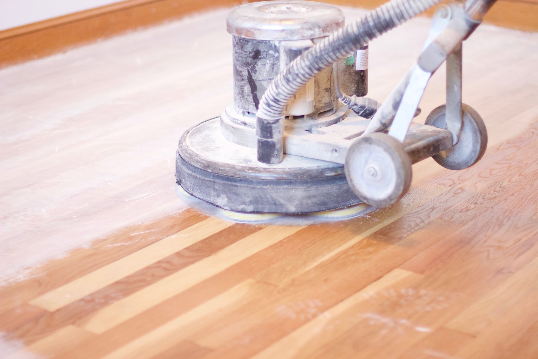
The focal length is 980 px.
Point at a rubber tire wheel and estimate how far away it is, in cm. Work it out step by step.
Pixel: (378, 169)
Edges: (366, 135), (391, 204)
Size in the image = sqrt((391 - 366)^2 + (204 - 135)^2) = 73 px
Actual size ≈ 15.1 cm
Distance = focal length * actual size / size in the image = 980 * 15.1 / 73 = 202.7 cm
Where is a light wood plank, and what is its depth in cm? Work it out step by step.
Pixel: (185, 279)
Edges: (85, 327), (301, 227)
Size in the image = sqrt((301 - 85)^2 + (327 - 227)^2) = 238 px
Actual size ≈ 48.7 cm
Distance = focal length * actual size / size in the image = 980 * 48.7 / 238 = 200.5 cm
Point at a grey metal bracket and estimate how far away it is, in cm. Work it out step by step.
Pixel: (454, 93)
Edges: (453, 144), (454, 48)
Size in the image = sqrt((454 - 453)^2 + (144 - 48)^2) = 96 px
Actual size ≈ 21.3 cm
Distance = focal length * actual size / size in the image = 980 * 21.3 / 96 = 217.4 cm
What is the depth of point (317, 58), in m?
2.016
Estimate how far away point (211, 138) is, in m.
2.346
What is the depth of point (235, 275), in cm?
200.4
